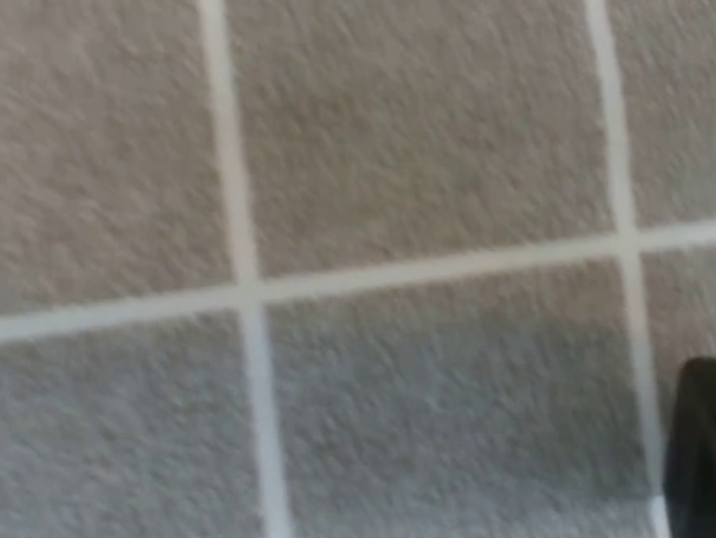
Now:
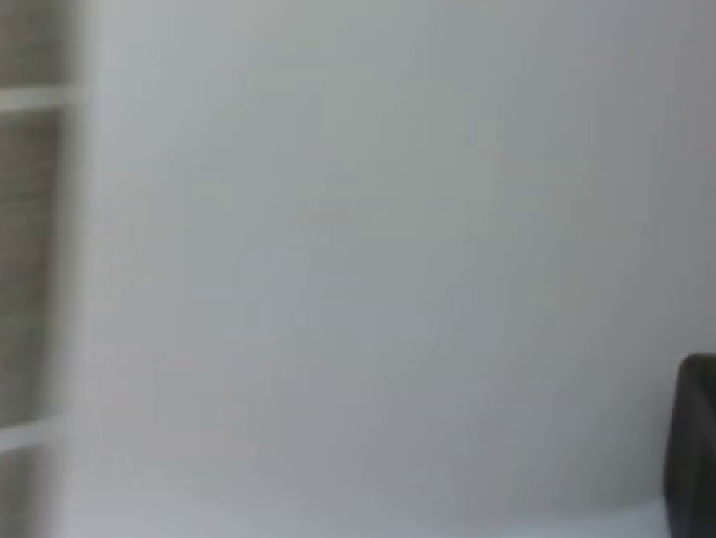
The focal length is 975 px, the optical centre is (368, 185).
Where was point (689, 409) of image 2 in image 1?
on the gripper
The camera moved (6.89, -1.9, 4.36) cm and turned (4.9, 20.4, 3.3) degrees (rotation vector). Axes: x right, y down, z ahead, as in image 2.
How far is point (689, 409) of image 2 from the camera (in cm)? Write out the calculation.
Match in image 1: it moves with the camera, so can't triangulate
Depth by eye ≈ 10.6 cm
